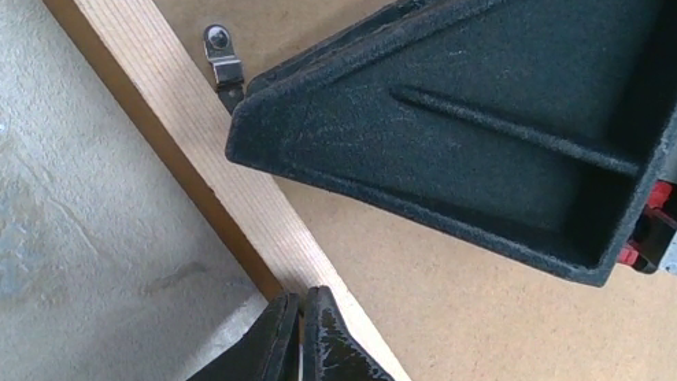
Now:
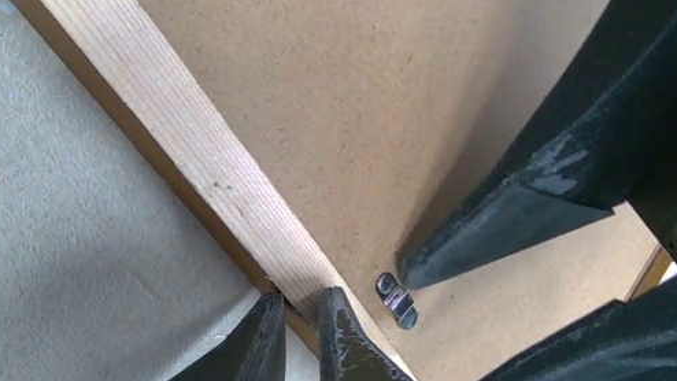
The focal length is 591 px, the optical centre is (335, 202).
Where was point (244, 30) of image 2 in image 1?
[406, 286]
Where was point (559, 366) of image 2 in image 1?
moved
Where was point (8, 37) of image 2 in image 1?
[249, 307]
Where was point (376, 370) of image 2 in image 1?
on the gripper
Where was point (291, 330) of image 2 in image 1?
on the gripper
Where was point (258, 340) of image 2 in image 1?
on the gripper
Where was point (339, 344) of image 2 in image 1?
on the gripper
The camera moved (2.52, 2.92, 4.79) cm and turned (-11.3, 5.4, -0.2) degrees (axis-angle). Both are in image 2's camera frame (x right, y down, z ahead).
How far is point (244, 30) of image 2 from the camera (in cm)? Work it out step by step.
Same point in image 1: (406, 286)
Lens distortion: small
Corrected for the turn = (406, 286) rotated by (11.3, -5.4, 0.2) degrees = (349, 169)
Parallax in y = 169 − 30 = 139 px
Pixels from centre = 169 − 202 = -33 px
Depth = (focal length × move down − pixels from centre × move ahead) / parallax = (591 × 2.92 − (-33) × 4.79) / 139 = (1725.72 − (-158.07)) / 139 = 1883.79 / 139 = 13.6 cm
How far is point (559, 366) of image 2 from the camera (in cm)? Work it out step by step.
Same point in image 1: it moved, so can't triangulate
Depth by eye ≈ 13.3 cm
